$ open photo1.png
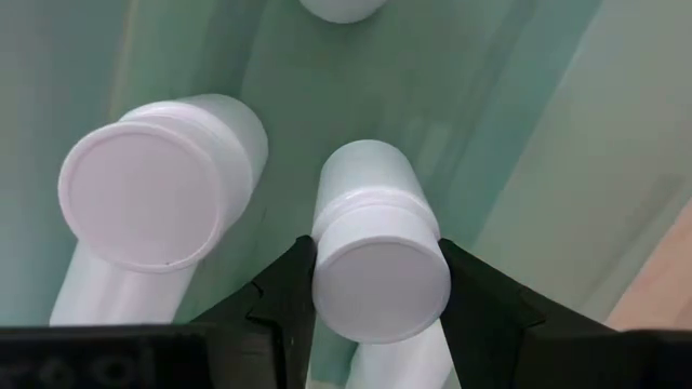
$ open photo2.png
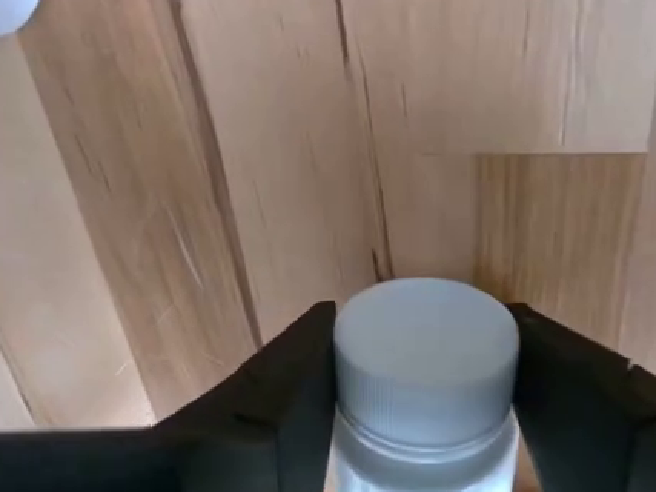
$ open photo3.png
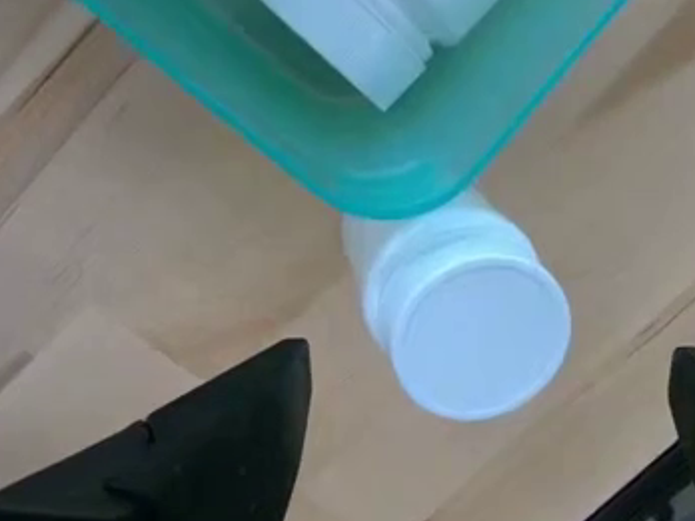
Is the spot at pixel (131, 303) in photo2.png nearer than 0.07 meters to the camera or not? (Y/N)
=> N
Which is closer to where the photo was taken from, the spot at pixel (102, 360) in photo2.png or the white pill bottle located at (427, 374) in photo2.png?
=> white pill bottle located at (427, 374) in photo2.png
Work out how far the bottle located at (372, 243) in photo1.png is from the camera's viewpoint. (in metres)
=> 0.084
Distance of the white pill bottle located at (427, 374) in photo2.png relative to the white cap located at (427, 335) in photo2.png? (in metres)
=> 0.010
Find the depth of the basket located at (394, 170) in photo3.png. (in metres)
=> 0.130
